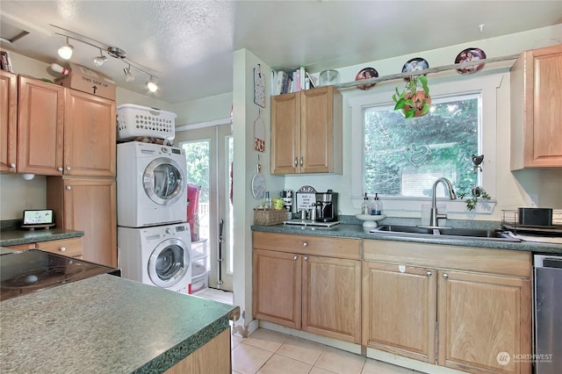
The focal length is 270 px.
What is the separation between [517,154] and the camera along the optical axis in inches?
75.0

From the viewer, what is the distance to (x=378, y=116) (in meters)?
2.54

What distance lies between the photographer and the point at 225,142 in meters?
3.36

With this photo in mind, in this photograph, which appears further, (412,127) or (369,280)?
(412,127)

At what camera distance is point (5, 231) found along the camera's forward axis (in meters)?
2.25

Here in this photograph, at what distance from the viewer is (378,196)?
249cm

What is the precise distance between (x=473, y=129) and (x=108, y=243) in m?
3.47

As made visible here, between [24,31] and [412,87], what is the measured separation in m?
3.01

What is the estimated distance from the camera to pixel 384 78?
2.31m

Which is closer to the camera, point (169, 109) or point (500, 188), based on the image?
point (500, 188)

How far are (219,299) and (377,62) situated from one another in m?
3.01

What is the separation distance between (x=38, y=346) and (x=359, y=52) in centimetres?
264

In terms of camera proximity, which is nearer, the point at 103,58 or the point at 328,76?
the point at 103,58

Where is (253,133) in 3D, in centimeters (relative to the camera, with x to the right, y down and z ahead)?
(-25, -49, 244)

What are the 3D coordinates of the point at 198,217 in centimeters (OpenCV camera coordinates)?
(-109, 40, 354)

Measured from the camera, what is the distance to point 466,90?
2.19 metres

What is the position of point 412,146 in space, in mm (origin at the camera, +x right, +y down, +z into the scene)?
(1186, -369, 2412)

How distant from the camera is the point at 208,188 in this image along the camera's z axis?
349 cm

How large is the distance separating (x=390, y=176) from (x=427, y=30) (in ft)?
3.91

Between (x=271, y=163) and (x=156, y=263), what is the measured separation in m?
1.51

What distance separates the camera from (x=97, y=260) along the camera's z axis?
2551mm

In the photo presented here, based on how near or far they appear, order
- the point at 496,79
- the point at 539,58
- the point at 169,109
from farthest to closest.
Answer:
the point at 169,109, the point at 496,79, the point at 539,58

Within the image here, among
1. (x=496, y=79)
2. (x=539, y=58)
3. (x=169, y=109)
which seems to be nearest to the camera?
(x=539, y=58)
